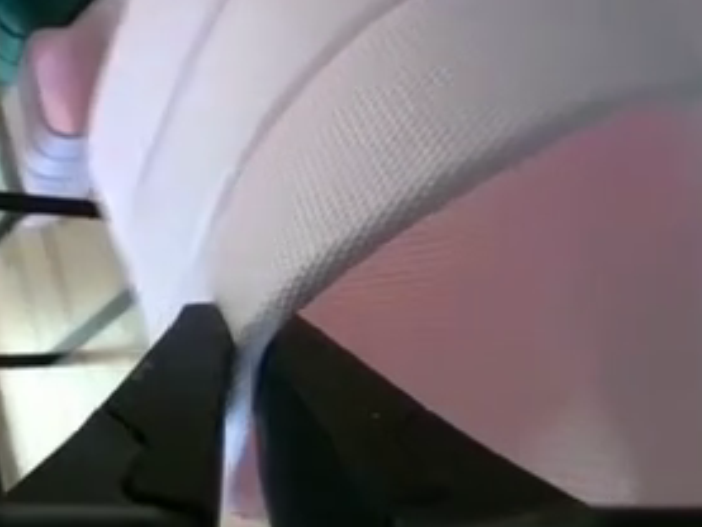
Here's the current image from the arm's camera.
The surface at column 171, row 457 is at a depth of 7 centimeters.
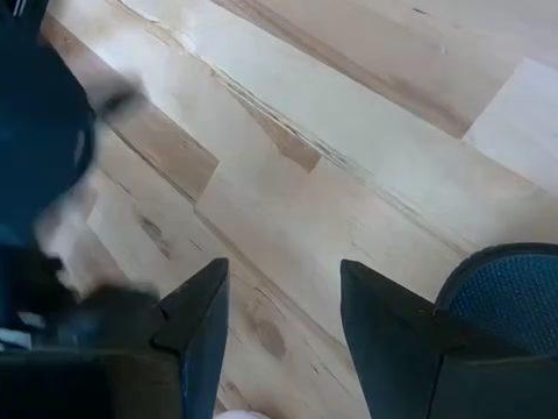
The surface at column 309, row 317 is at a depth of 23 centimeters.
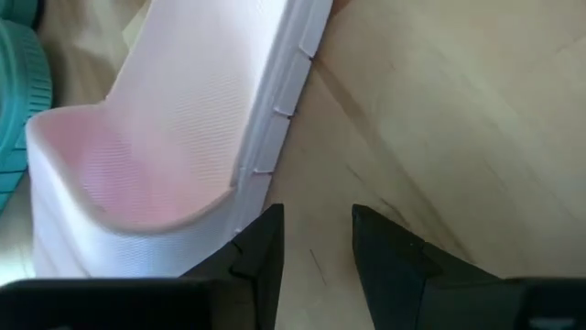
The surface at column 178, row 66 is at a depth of 16 centimeters.
